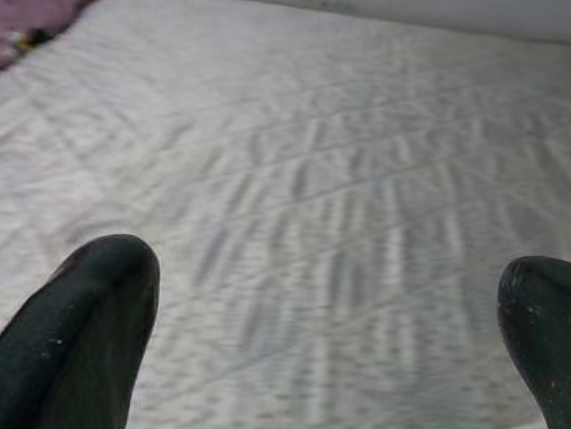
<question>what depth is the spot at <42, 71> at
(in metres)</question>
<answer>0.982 metres</answer>
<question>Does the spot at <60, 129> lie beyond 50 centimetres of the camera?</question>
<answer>yes</answer>
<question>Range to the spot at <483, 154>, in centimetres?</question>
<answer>85.6 centimetres</answer>
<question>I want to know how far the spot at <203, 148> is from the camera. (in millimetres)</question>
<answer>797 millimetres</answer>
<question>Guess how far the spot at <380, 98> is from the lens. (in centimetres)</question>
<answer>99.2 centimetres</answer>
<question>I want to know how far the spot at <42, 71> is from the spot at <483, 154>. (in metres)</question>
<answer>0.760 metres</answer>
